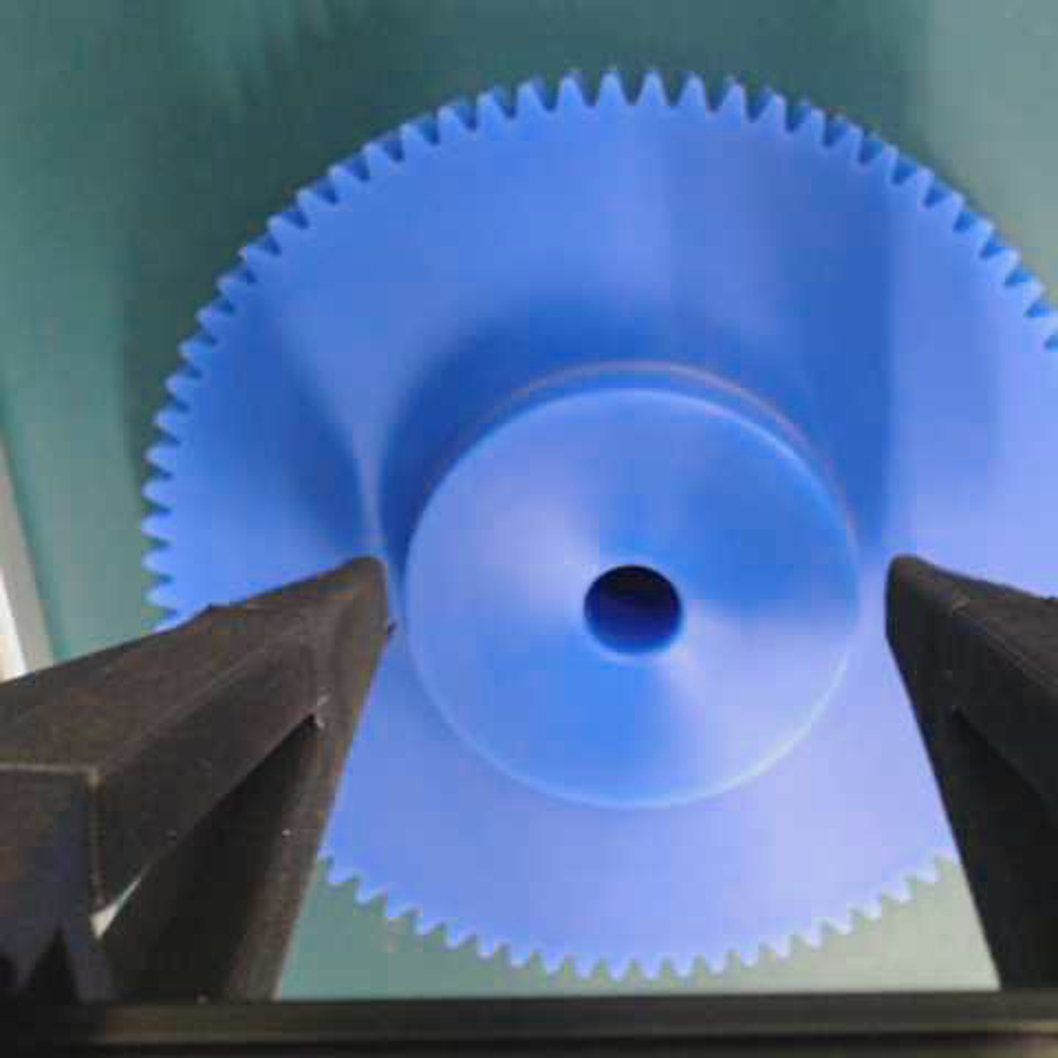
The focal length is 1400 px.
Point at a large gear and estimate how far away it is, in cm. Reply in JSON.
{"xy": [631, 516], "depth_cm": 17.4}
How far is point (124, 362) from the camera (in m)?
0.188
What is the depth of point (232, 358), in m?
0.176
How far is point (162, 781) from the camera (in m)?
0.107
